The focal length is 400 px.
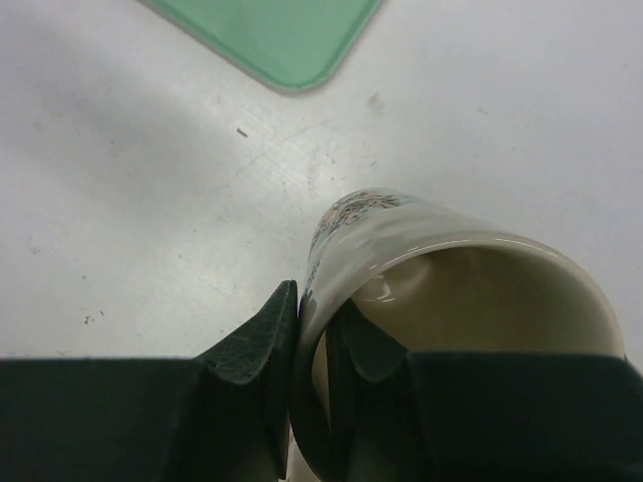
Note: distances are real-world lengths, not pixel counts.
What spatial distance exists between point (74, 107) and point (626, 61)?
0.53m

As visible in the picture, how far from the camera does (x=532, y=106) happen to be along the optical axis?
37.7cm

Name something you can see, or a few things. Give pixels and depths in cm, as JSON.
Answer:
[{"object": "floral mug", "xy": [452, 270], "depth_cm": 20.0}]

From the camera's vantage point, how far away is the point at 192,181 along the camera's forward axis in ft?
1.24

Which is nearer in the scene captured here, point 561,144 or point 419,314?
point 419,314

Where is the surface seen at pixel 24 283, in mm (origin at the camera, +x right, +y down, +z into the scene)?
(-289, 43, 383)

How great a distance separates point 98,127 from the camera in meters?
0.37

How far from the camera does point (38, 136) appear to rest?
0.37 meters

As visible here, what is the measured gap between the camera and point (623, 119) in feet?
1.25

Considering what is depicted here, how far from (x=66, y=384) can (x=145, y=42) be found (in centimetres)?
41.1

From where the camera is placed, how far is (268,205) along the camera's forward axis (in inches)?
14.98

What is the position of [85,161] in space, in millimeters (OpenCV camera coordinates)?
(-223, -75, 374)

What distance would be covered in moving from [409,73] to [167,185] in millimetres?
253

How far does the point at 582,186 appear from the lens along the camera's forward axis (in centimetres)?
38.4

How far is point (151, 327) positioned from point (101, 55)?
263mm

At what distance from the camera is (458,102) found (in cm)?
37.5

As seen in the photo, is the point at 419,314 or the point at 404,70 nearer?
the point at 419,314

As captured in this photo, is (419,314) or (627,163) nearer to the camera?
(419,314)
